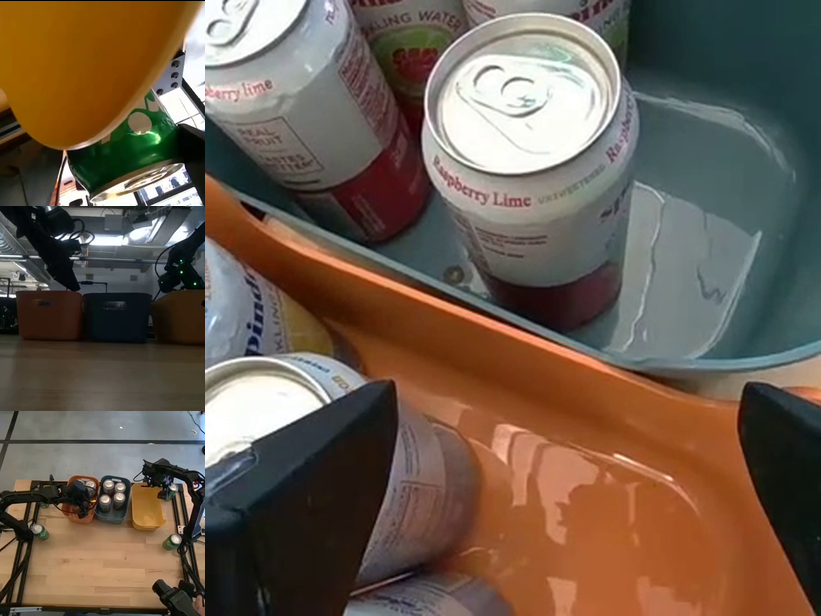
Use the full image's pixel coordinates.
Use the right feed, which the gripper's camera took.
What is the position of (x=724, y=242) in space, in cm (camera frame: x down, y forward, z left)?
(-3.0, 25.8, -9.7)

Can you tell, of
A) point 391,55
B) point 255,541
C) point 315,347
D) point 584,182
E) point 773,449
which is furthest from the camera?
point 391,55

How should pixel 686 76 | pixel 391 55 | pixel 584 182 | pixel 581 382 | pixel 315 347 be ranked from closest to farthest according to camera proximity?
pixel 584 182 < pixel 581 382 < pixel 315 347 < pixel 391 55 < pixel 686 76

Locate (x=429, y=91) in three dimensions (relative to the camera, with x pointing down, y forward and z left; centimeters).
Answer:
(-6.1, 15.7, 2.4)

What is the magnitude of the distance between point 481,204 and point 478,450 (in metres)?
0.125

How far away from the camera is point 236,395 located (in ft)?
0.445

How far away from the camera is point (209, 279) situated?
15.4 centimetres

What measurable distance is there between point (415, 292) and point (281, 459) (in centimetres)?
11.5

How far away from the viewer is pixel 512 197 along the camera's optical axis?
0.497 ft

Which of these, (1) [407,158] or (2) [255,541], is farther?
(1) [407,158]

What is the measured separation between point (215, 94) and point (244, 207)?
0.038m

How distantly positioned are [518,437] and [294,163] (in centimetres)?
14.4

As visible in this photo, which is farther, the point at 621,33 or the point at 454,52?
the point at 621,33

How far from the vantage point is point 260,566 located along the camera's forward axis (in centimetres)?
6.1

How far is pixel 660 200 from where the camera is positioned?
0.879 ft

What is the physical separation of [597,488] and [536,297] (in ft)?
0.282

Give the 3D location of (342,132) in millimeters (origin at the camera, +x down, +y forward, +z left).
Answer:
(-66, 206, 64)

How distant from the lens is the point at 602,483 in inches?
9.06

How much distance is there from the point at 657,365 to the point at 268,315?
120 mm

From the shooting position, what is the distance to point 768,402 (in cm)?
9.6

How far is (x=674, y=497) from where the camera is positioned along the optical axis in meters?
0.225

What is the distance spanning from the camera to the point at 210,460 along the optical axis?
128 mm

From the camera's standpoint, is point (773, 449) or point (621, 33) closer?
point (773, 449)
